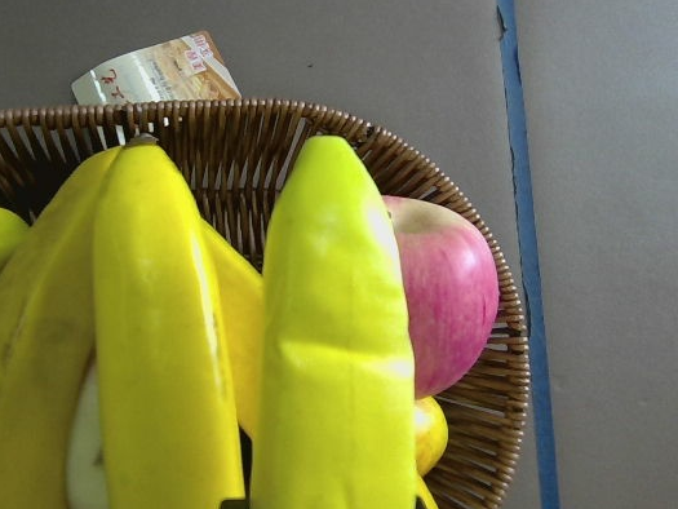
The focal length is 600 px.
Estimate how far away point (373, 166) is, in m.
0.27
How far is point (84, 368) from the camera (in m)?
0.19
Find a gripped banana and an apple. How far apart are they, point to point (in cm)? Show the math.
Gripped banana: pixel (335, 438), depth ≈ 10.0 cm
Apple: pixel (447, 260), depth ≈ 21.2 cm
Offset across the image ≈ 5.7 cm
Depth offset = 21.2 − 10.0 = 11.2 cm
Total distance = √(offset across the image² + depth offset²) = √(5.7² + 11.2²) = 12.6 cm
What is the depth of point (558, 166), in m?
0.32
